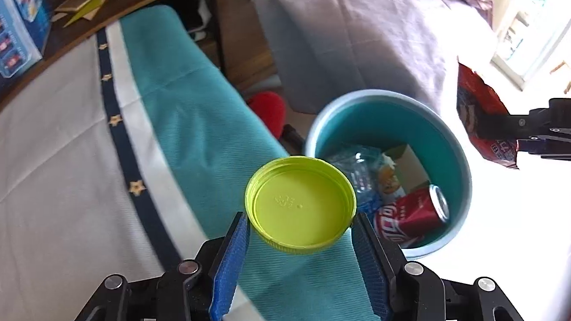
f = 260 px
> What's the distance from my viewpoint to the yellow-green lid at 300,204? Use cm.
12.9cm.
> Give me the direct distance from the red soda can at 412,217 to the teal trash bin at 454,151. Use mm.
122mm.
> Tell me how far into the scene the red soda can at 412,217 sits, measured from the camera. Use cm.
30.0cm.
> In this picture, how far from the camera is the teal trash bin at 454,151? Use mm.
330mm.
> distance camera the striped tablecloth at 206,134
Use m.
0.235m.
